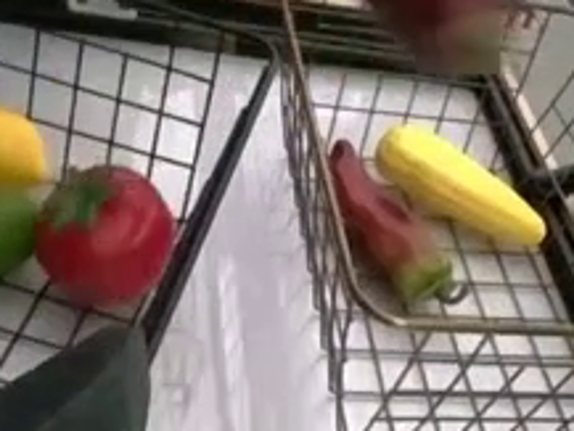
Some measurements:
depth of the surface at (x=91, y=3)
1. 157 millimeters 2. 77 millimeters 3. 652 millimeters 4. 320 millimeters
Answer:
3.
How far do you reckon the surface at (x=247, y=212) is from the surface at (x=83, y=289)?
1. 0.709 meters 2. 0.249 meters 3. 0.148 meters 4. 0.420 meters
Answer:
3.
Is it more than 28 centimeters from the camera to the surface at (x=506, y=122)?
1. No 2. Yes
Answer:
2.
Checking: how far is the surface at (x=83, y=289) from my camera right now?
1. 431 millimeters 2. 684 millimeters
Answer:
1.
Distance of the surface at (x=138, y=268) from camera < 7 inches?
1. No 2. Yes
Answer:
1.
